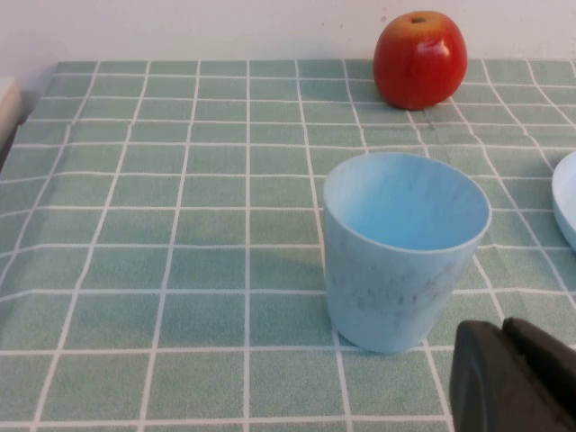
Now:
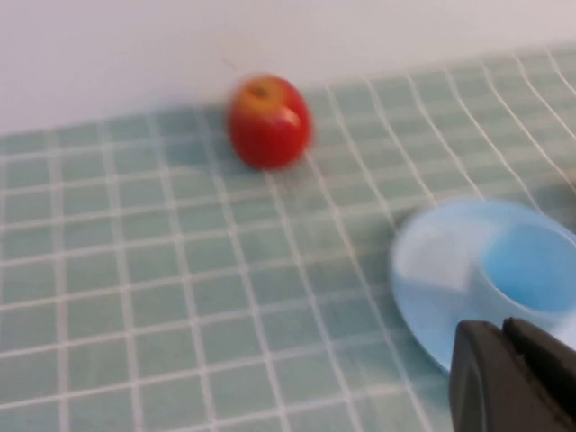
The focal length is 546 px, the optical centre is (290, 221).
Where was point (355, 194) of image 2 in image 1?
[506, 135]
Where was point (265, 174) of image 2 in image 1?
[407, 112]
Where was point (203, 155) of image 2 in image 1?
[343, 92]
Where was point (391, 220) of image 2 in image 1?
[545, 159]
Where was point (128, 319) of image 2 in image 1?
[250, 196]
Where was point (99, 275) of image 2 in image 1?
[227, 163]
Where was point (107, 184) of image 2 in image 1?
[246, 103]
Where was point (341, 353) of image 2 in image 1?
[485, 256]
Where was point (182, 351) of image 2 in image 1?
[302, 228]
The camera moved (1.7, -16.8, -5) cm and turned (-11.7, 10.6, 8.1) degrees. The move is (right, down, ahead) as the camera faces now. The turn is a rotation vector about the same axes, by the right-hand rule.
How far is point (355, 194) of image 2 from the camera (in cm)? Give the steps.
Same point in image 1: (506, 135)
Lens distortion: small
Corrected for the turn = (506, 135) rotated by (11.7, -10.6, -8.1) degrees = (383, 0)
Shift in y = 0 - 194 = -194 px
Pixels from centre = 0 - 221 = -221 px
Depth = (focal length × move down - pixels from centre × move ahead) / shift = (546 × (-16.8) - (-221) × (-5)) / (-194) = (-9172.8 - 1105) / (-194) = -10277.8 / (-194) = 53.0 cm
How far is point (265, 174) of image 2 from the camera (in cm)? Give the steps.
Same point in image 1: (407, 112)
Lens distortion: small
Corrected for the turn = (407, 112) rotated by (11.7, -10.6, -8.1) degrees = (283, -16)
Shift in y = -16 - 174 = -190 px
Pixels from centre = -16 - 221 = -237 px
Depth = (focal length × move down - pixels from centre × move ahead) / shift = (546 × (-16.8) - (-237) × (-5)) / (-190) = (-9172.8 - 1185) / (-190) = -10357.8 / (-190) = 54.5 cm
